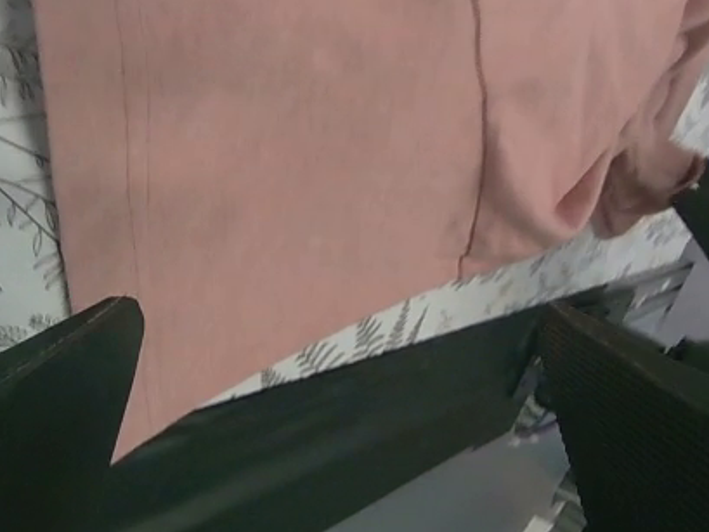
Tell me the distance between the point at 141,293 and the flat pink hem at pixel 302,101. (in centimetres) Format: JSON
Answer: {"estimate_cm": 7.7}
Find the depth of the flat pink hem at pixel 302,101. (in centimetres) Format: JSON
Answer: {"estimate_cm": 20.7}
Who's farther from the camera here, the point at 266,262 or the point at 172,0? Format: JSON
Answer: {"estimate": "point at 266,262"}
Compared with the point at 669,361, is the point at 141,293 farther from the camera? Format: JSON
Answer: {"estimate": true}
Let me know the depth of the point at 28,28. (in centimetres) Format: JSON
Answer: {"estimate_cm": 14.5}
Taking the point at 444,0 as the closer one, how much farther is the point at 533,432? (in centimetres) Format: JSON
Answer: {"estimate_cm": 40.2}
